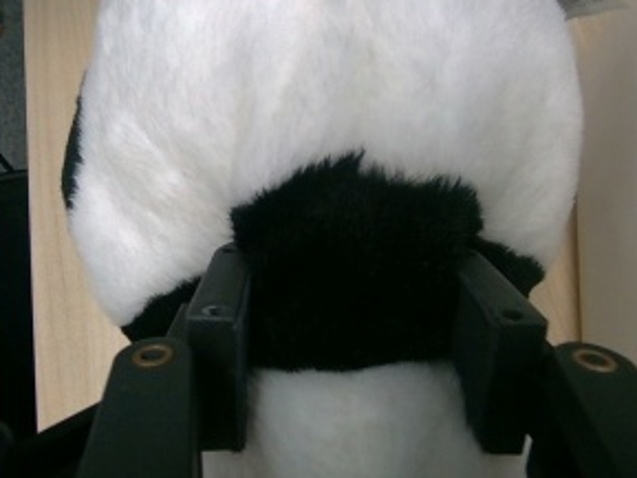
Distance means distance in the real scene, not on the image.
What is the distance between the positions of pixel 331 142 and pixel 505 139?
0.032 m

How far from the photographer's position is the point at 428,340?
0.087m

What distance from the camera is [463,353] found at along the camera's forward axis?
0.272ft

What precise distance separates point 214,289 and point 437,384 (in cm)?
4.2

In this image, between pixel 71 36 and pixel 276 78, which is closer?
pixel 276 78

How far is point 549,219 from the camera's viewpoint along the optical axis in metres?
0.099

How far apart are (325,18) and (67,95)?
189 millimetres

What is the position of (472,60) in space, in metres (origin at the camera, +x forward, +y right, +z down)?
(0.102, 0.032, -0.037)

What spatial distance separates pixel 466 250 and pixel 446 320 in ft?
0.049

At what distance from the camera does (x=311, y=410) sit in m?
0.081

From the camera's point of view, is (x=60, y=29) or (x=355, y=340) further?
(x=60, y=29)

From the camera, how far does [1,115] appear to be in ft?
3.146

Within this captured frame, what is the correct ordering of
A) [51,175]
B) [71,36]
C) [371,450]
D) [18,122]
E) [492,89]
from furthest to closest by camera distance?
[18,122], [71,36], [51,175], [492,89], [371,450]

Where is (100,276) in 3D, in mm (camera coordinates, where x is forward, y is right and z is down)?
(101, -47, 8)

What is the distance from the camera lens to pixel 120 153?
0.299 ft

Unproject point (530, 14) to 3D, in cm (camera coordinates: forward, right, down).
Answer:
(10.7, 4.6, -4.9)

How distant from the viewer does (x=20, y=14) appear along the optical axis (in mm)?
1031

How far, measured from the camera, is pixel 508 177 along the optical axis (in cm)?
9.1

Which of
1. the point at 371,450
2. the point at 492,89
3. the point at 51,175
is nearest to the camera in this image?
the point at 371,450

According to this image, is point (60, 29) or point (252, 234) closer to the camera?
point (252, 234)

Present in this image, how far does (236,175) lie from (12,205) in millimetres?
358

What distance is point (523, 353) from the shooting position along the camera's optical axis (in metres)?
0.072

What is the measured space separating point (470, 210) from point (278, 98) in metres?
0.041
